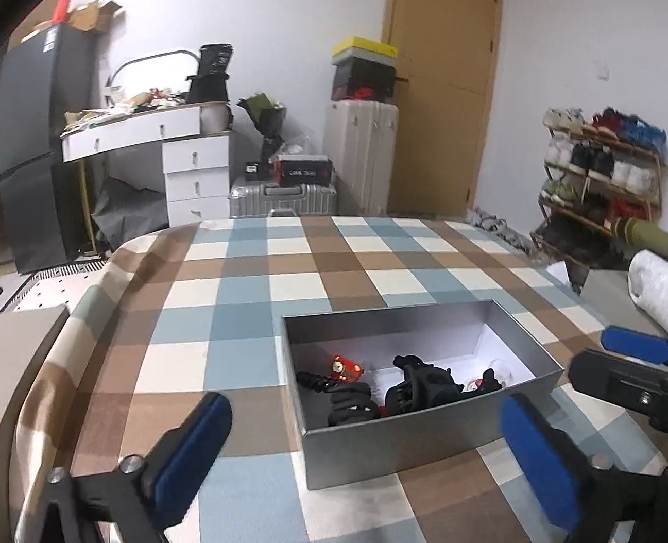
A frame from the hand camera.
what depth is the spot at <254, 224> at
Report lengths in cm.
56.3cm
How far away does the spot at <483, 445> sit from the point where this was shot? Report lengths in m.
0.183m
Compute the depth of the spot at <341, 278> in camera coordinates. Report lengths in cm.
39.9cm
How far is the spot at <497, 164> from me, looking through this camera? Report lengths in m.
1.989m
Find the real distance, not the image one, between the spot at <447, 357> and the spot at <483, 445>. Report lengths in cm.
9.2cm
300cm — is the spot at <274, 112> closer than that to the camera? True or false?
True
